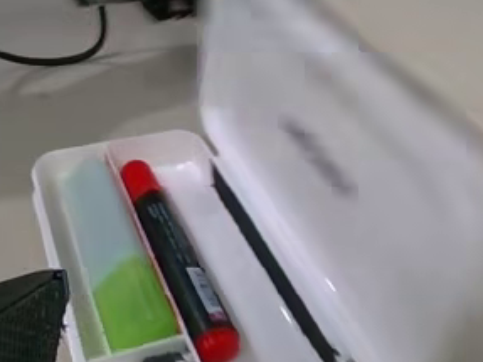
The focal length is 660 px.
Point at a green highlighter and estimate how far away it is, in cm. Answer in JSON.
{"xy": [137, 315], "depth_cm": 23.5}
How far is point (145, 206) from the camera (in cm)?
28.4
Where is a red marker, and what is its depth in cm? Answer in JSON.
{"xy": [211, 329], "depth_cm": 23.1}
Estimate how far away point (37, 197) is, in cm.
29.7
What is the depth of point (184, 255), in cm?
26.0
